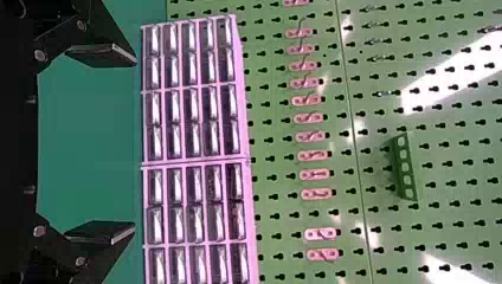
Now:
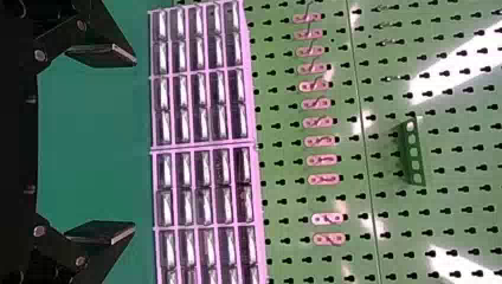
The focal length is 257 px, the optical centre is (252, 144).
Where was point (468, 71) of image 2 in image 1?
[456, 87]
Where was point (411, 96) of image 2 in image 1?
[402, 111]
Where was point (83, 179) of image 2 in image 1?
[70, 199]
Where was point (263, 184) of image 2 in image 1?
[256, 198]
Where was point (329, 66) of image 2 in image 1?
[322, 81]
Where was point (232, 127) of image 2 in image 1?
[224, 142]
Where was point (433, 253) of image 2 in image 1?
[427, 269]
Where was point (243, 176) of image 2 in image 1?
[235, 193]
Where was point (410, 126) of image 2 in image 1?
[401, 140]
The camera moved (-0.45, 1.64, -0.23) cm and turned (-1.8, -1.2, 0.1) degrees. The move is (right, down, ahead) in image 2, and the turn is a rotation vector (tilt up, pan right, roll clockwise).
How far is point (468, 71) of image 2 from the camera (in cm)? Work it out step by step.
Same point in image 1: (456, 87)
Lens distortion: small
Without the rotation = (456, 87) rotated by (1.8, 1.2, -0.1) degrees = (466, 77)
Disparity in y = 77 − 71 = 6 px, too small to triangulate
Estimated depth ≈ 65.5 cm
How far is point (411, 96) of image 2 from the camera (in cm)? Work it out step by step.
Same point in image 1: (402, 111)
Lens distortion: small
Without the rotation = (402, 111) rotated by (1.8, 1.2, -0.1) degrees = (410, 102)
Disparity in y = 102 − 96 = 6 px, too small to triangulate
Estimated depth ≈ 66.8 cm
